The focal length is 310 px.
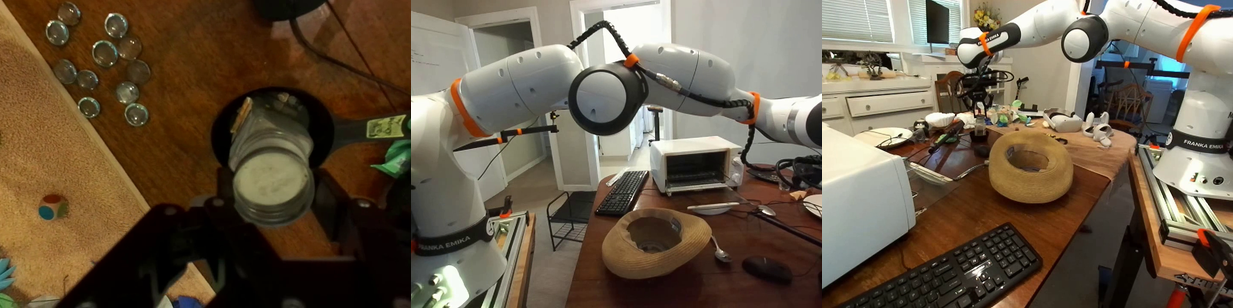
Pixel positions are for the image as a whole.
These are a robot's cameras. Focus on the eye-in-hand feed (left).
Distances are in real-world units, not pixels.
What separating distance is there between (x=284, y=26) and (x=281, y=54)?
21 mm

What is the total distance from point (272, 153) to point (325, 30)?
0.137 metres

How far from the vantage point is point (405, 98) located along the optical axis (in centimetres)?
25.6

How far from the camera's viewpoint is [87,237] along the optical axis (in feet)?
1.115

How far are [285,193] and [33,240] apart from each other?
0.305 metres

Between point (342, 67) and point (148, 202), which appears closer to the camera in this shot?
point (342, 67)

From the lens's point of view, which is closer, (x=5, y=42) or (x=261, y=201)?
(x=261, y=201)

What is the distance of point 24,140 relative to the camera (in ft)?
0.995

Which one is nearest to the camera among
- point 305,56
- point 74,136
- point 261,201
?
point 261,201

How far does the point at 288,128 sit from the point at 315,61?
90 mm

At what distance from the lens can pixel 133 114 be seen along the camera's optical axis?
0.282m

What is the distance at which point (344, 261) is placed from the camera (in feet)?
0.312

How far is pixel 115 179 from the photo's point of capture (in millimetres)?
311

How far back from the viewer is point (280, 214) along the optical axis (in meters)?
0.162

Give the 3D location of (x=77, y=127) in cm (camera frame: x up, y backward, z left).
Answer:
(2.4, -29.3, 11.8)

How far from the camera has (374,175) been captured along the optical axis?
0.281 metres

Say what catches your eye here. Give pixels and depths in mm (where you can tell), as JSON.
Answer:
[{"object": "glass jar", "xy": [272, 128]}, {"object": "grey lid", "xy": [271, 179], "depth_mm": 164}, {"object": "black bowl", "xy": [324, 122], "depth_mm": 240}]

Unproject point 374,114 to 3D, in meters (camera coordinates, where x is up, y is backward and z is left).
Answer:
(0.034, -0.263, -0.143)
